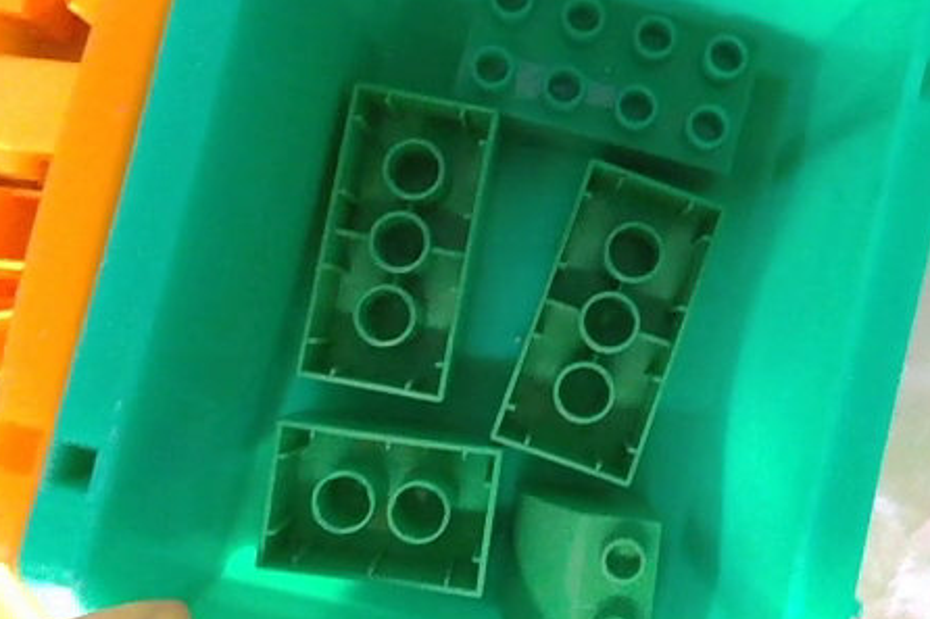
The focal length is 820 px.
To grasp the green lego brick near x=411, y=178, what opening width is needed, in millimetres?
30
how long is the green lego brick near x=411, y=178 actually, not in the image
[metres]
0.062
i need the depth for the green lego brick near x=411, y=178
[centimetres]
17.7
